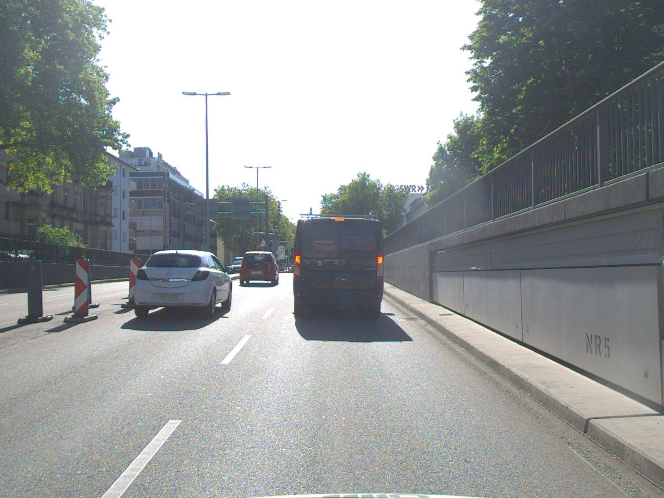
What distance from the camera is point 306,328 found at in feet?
43.1

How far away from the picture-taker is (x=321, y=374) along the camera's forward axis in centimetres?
823

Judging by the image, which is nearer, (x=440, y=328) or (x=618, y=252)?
(x=618, y=252)

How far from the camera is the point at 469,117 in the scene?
59400 millimetres

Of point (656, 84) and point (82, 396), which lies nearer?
point (656, 84)

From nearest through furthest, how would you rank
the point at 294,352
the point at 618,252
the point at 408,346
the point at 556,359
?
the point at 618,252 < the point at 556,359 < the point at 294,352 < the point at 408,346

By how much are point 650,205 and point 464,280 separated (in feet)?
26.2

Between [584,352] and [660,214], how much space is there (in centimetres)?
217

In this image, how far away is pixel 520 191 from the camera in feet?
35.1

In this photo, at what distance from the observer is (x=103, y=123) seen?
147 feet

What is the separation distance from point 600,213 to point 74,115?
3844 centimetres

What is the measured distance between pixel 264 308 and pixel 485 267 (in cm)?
729

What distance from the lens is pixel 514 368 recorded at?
8.02m

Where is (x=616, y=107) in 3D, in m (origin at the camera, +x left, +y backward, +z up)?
(-3.08, -7.21, 1.46)

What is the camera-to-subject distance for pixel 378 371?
8.50 meters

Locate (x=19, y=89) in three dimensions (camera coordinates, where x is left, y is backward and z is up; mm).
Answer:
(16121, -34711, 7847)

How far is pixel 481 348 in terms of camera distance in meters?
9.72

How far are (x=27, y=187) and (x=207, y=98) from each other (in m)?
33.8

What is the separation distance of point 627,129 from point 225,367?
5490mm

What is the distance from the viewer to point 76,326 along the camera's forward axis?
13.0 meters

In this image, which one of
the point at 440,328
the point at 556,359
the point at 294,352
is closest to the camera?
the point at 556,359

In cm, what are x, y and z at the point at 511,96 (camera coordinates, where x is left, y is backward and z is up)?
(-783, -2907, 634)

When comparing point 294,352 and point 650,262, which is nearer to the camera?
point 650,262
